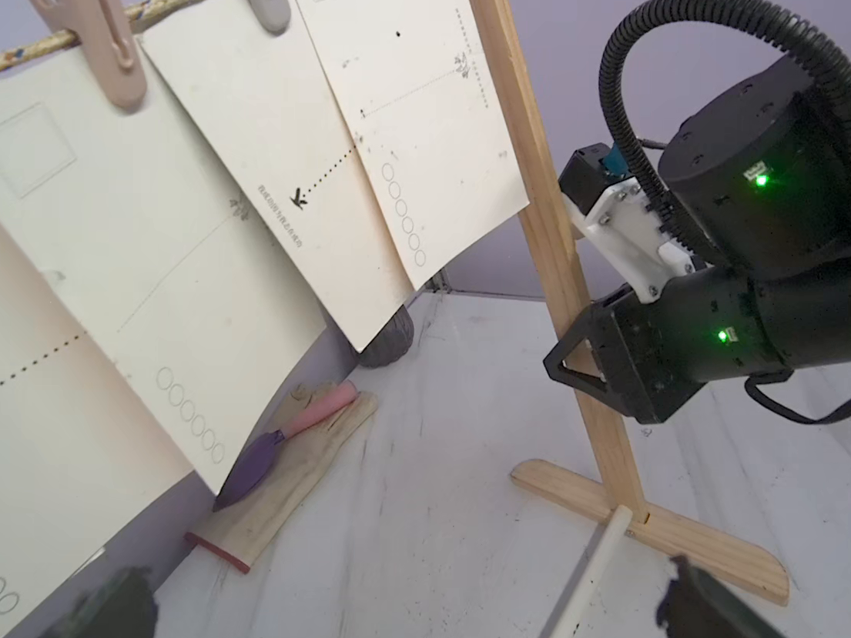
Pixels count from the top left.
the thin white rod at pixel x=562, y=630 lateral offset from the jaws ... 110 millimetres to the right
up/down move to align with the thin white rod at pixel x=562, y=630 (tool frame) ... 295 millimetres down
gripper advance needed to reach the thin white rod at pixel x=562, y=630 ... 182 millimetres
